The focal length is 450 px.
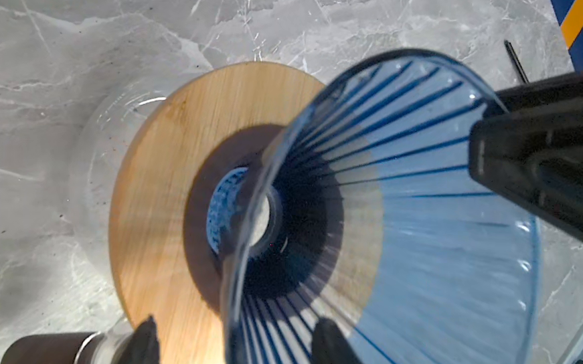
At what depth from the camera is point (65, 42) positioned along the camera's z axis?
0.220 meters

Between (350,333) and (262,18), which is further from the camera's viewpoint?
(262,18)

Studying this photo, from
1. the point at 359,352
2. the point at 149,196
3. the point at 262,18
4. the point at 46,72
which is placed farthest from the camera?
the point at 262,18

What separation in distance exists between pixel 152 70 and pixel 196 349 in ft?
0.515

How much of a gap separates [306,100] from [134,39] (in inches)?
5.25

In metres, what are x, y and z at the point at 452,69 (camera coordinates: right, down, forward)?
(0.041, -0.028, 0.120)

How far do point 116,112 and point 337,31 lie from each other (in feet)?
0.547

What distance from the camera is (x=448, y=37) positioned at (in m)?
0.381

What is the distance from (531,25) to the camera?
44.4 centimetres

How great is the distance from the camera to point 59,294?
0.231 metres

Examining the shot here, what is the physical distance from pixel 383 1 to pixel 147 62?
0.193m

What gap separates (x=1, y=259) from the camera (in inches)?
8.45

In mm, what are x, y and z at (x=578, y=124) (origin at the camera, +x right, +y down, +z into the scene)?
(63, -13, 108)

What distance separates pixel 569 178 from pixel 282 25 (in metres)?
0.210

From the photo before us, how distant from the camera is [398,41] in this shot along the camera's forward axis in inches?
13.83

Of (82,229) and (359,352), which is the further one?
(82,229)

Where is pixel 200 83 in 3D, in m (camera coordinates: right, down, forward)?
(-0.029, -0.029, 0.137)

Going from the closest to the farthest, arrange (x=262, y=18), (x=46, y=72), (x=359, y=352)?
(x=359, y=352), (x=46, y=72), (x=262, y=18)

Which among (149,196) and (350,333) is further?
(350,333)

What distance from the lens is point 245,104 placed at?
0.146m

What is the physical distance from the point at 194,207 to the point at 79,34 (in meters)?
0.144

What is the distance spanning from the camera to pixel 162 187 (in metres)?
0.133

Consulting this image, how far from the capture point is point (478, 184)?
12.9cm
